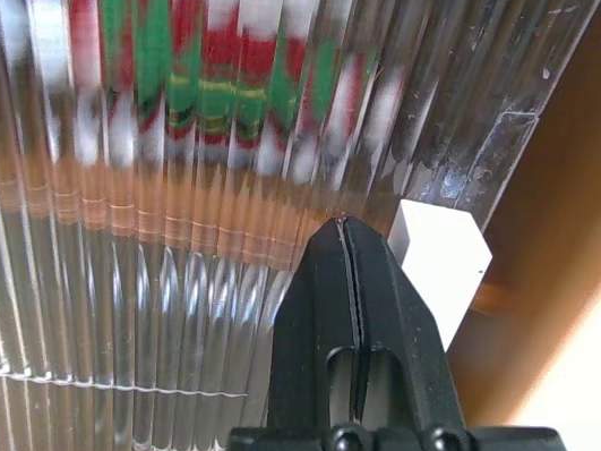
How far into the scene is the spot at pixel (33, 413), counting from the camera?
17.9cm.

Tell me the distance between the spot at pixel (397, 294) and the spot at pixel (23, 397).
16.7cm.

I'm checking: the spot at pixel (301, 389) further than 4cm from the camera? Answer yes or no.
Yes.

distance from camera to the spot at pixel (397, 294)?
7.8cm.

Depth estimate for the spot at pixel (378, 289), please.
7.8cm.

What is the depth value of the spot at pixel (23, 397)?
17.5cm.

